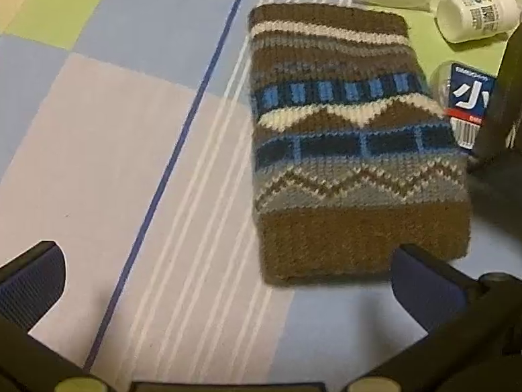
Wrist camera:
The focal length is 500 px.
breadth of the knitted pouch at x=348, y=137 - 8.8 centimeters.
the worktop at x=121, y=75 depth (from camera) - 25.4 centimeters.
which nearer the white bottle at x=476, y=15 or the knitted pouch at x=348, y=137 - The knitted pouch.
